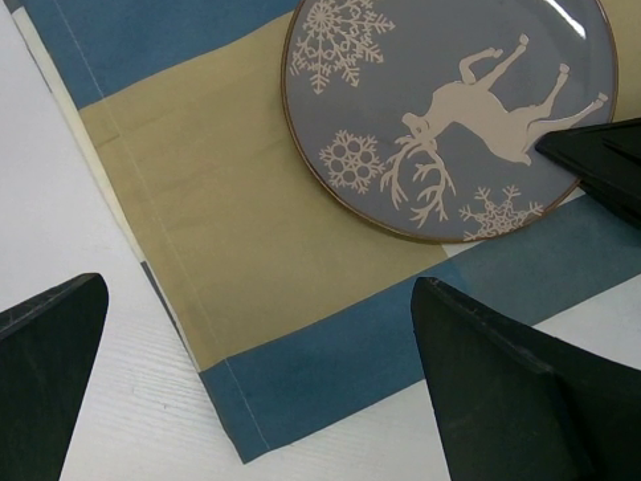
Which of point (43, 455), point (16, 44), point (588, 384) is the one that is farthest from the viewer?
point (16, 44)

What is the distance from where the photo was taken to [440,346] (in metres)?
0.128

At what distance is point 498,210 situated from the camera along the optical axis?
0.344 m

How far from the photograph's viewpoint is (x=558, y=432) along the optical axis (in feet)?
0.250

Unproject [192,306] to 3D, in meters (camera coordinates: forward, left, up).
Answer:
(0.337, 0.085, -0.044)

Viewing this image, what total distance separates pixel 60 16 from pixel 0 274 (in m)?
0.181

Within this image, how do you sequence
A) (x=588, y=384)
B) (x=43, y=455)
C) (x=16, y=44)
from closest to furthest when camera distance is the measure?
1. (x=588, y=384)
2. (x=43, y=455)
3. (x=16, y=44)

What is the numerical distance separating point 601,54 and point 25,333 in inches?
14.84

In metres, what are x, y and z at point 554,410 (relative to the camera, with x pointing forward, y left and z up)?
(0.077, -0.033, -0.024)

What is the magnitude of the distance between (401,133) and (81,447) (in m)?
0.299

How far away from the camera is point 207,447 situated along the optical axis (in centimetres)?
34.1

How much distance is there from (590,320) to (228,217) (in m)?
0.251

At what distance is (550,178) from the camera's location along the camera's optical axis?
1.138ft

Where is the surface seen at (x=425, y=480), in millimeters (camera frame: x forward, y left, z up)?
(352, -69, -159)

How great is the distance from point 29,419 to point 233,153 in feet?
0.848

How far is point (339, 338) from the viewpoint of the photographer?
0.342 metres

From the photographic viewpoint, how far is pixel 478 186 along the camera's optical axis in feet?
1.135

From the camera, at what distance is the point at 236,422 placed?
1.108 feet

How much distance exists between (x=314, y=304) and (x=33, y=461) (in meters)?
0.245

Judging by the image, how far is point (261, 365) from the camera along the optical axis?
339mm

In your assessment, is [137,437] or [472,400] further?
[137,437]

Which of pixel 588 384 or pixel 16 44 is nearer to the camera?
pixel 588 384

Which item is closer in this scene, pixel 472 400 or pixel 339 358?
pixel 472 400
